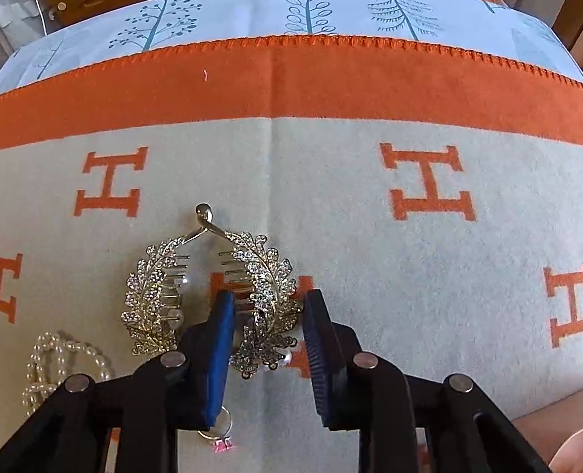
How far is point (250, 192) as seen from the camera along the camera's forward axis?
0.497 ft

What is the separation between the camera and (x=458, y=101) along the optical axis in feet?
0.552

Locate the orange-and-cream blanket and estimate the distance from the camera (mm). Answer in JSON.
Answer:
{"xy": [368, 283], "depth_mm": 136}

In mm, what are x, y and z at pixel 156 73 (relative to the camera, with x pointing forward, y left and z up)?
(184, 92, 113)

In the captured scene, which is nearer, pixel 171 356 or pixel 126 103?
pixel 171 356

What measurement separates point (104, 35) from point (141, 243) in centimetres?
22.4

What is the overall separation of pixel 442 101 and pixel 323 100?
3.00 inches

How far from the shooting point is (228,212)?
5.86 inches

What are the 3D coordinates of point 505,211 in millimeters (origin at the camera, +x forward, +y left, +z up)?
(144, -117, 12)

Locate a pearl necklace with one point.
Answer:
(58, 366)

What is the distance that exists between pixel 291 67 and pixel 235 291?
0.139m

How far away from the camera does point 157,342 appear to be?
0.408 feet

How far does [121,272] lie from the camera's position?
14.0 centimetres

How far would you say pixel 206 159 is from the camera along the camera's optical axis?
0.159 metres

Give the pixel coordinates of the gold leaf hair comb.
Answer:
(213, 293)

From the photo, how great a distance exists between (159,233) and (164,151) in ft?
0.160

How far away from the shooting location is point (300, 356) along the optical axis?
0.415ft

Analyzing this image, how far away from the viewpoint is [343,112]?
166 mm

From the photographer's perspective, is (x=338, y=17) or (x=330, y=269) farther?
(x=338, y=17)

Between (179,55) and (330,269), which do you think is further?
(179,55)

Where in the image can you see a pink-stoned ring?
(219, 436)
